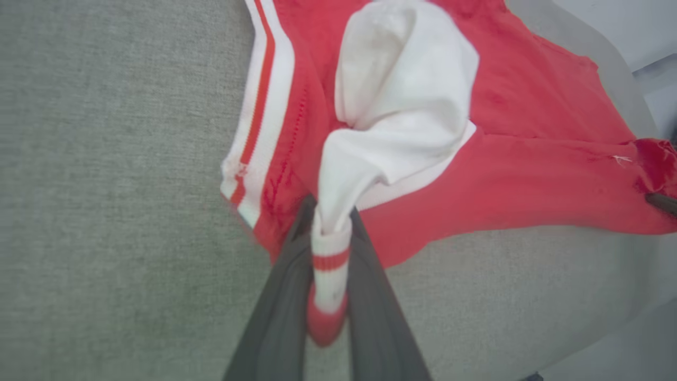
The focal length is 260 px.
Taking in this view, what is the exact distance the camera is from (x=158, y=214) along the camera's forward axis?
0.116m

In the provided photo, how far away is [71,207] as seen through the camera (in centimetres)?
10.5

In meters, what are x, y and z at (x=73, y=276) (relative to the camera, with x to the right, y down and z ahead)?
(-0.109, 0.039, 0.101)

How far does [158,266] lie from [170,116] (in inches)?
2.82

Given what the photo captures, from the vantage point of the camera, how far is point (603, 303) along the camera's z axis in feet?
0.805

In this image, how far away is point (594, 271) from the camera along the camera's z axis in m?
0.242

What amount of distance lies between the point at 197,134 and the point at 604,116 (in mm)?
411

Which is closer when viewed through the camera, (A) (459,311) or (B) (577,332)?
(A) (459,311)

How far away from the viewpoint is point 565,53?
0.985 feet

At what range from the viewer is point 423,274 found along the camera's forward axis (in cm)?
16.5

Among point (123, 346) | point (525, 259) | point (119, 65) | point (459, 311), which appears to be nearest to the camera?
point (123, 346)

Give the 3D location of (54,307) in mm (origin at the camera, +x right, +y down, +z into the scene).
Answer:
(-114, 51, 97)

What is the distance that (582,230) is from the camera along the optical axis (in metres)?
0.238

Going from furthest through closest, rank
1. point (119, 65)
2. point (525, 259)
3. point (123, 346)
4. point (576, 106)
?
point (576, 106) → point (525, 259) → point (119, 65) → point (123, 346)

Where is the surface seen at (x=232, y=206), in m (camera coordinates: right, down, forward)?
(-0.051, 0.012, 0.126)

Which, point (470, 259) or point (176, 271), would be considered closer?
point (176, 271)

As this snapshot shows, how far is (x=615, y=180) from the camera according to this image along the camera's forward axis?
243 millimetres

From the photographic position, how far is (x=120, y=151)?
11.6 centimetres

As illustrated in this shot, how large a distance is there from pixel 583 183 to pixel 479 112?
4.96 inches

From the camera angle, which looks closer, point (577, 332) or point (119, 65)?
point (119, 65)

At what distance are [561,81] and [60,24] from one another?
0.411 metres

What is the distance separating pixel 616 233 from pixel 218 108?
1.299 ft

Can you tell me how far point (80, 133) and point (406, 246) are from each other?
6.92 inches
